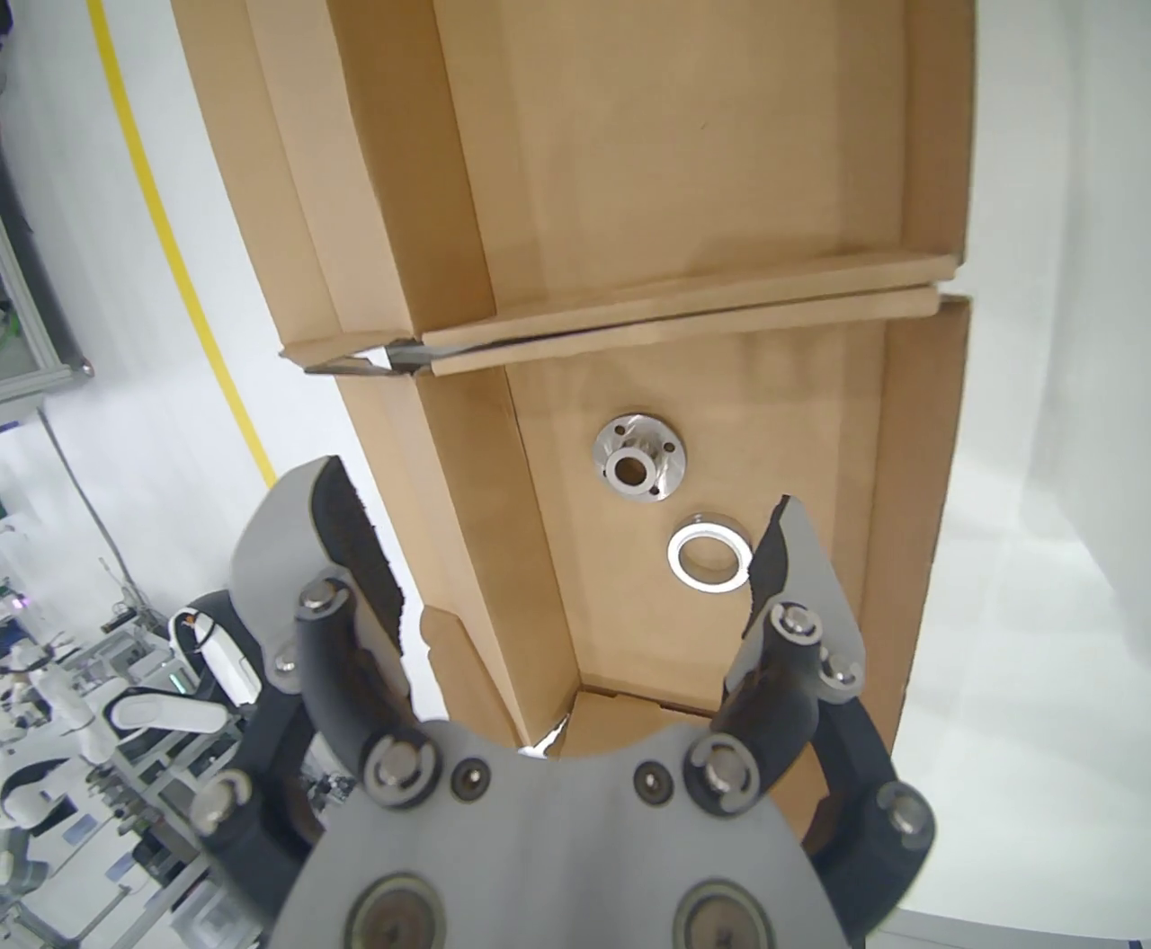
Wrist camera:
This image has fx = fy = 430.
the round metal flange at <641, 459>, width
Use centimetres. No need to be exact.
In reality, the round metal flange at <641, 459> is 6 cm wide.

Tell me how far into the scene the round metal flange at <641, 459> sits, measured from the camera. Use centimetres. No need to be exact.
Looking through the camera, the round metal flange at <641, 459> is about 24 cm away.

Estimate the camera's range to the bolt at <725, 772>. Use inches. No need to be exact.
The bolt at <725, 772> appears at a camera distance of 2 in.

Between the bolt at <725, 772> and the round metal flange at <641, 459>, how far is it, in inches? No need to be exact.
A straight line from the round metal flange at <641, 459> to the bolt at <725, 772> would be 7 in long.

